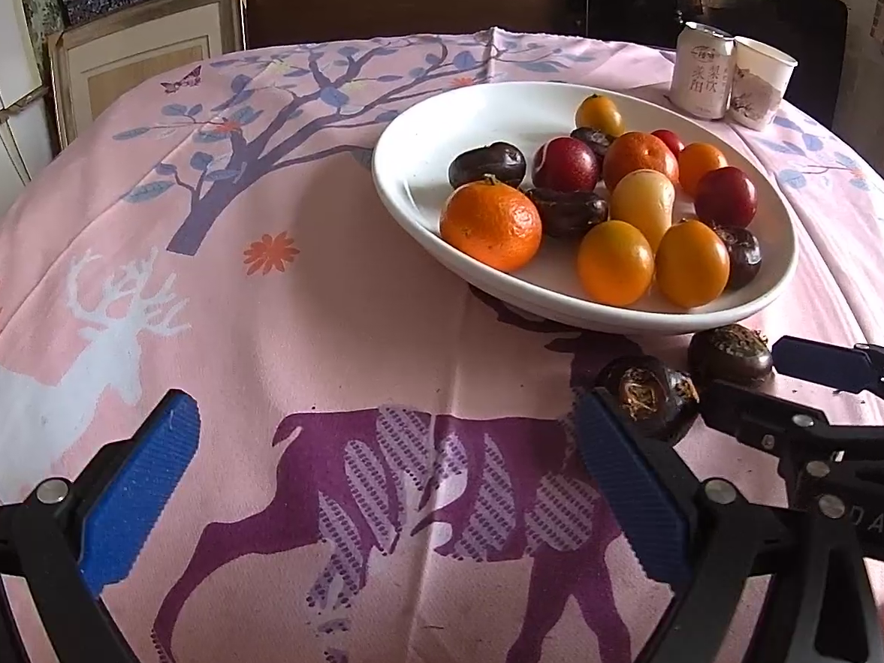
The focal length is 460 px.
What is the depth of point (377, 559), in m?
0.13
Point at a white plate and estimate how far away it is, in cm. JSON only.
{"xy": [523, 113], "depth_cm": 33.0}
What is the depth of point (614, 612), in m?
0.10
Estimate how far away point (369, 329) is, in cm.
20.5
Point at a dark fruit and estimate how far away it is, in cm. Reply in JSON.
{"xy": [498, 160], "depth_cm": 22.7}
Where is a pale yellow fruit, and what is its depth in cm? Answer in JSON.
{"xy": [644, 197], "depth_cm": 19.3}
